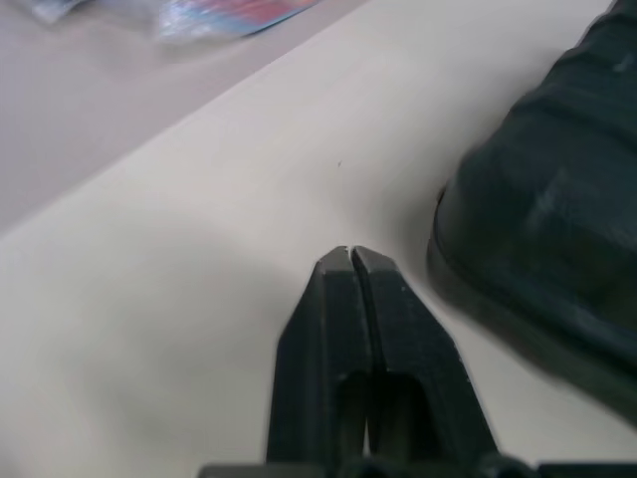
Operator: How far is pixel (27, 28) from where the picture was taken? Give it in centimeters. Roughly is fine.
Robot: 28 cm
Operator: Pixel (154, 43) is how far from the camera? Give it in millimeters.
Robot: 272 mm
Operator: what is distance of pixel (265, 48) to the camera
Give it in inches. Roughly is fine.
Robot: 11 in
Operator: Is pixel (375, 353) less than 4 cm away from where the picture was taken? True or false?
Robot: false
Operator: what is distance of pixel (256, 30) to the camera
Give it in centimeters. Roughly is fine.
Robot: 28 cm
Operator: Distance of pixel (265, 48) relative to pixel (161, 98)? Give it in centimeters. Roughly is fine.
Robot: 8 cm
